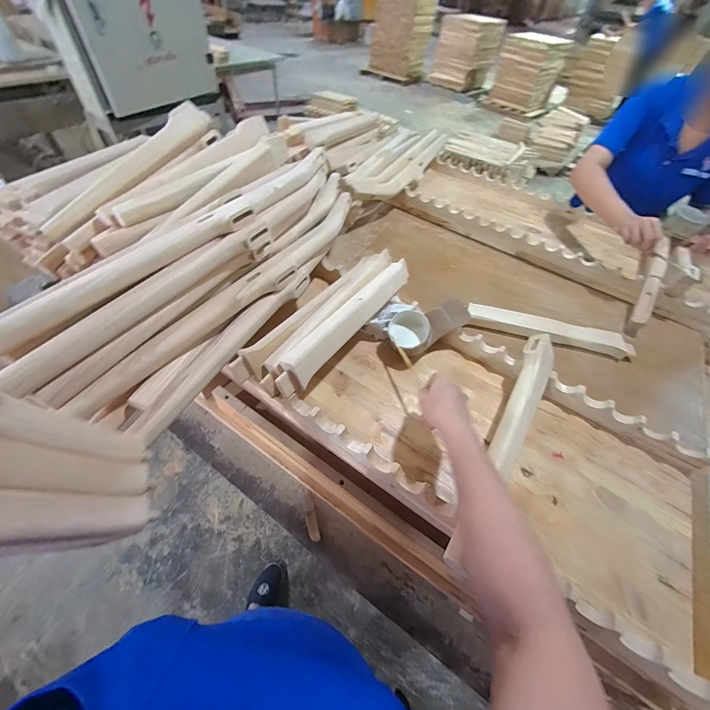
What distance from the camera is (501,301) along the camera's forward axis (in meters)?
0.864

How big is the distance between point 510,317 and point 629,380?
26.9 cm

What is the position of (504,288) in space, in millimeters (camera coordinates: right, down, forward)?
(407, -181, 880)

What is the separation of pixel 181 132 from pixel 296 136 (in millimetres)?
606

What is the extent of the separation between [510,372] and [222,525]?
3.982 feet

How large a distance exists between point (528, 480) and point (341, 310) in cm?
42.2

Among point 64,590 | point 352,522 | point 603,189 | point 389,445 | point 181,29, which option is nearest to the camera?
point 389,445

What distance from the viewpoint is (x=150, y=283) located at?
465mm

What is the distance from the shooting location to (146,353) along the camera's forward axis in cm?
46.7

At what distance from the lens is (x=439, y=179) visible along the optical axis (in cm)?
119.7

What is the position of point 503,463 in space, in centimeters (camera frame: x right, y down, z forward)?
(20.9, 15.3, 45.4)

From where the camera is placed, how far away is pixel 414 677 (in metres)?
1.017

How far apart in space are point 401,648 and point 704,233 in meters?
1.492

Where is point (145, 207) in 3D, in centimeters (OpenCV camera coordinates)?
(-40.3, -28.3, 62.0)

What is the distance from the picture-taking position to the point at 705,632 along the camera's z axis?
0.417 metres

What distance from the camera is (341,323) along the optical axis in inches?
22.63

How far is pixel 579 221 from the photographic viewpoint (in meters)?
1.064

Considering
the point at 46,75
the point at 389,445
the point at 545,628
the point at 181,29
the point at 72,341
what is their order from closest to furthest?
1. the point at 545,628
2. the point at 72,341
3. the point at 389,445
4. the point at 181,29
5. the point at 46,75

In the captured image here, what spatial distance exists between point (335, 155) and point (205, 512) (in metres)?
1.461

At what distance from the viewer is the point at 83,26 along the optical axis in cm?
120.2

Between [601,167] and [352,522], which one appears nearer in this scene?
[352,522]

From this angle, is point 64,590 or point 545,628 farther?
point 64,590

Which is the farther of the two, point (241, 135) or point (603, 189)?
point (603, 189)
